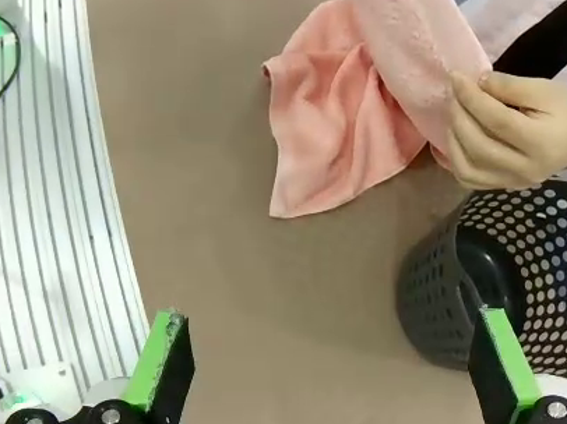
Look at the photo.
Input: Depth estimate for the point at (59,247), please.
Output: 72.9 centimeters
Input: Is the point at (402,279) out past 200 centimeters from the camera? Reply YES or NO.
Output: NO
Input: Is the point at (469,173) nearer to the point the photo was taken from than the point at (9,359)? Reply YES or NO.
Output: YES
